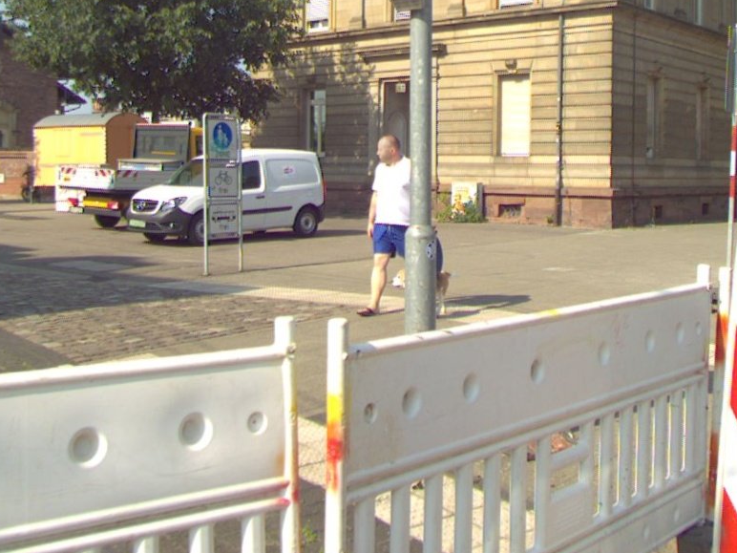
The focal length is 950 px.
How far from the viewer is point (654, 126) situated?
2550 cm

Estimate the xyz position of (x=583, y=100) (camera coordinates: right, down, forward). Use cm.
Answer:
(539, -422, 2347)

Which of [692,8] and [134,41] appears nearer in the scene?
[134,41]

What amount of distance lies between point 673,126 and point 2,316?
2090 centimetres

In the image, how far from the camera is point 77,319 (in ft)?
28.3

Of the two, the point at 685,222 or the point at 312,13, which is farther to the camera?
the point at 312,13

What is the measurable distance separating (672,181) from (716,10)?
6075 mm

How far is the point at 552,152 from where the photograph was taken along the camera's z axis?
24.2 metres

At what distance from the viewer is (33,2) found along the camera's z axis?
884 inches

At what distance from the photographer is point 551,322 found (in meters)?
8.94

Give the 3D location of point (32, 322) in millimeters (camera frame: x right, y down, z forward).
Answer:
(-3030, 391, 8591)

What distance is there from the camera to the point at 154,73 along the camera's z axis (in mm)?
24316

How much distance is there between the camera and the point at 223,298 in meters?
10.1

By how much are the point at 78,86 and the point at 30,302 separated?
56.4 feet

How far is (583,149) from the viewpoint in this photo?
23607 millimetres

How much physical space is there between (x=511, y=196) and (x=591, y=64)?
3.89m

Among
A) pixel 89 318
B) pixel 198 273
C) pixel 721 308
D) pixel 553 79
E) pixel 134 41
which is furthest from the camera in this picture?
pixel 553 79

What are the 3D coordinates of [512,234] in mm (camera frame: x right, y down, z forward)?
(3009, -859, 20007)

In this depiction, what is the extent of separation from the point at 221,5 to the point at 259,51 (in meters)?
2.49

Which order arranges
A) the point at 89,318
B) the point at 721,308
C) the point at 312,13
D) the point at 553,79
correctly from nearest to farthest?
the point at 89,318 → the point at 721,308 → the point at 553,79 → the point at 312,13

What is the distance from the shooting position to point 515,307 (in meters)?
9.70

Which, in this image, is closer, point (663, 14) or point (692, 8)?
point (663, 14)

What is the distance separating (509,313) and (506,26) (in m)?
16.9
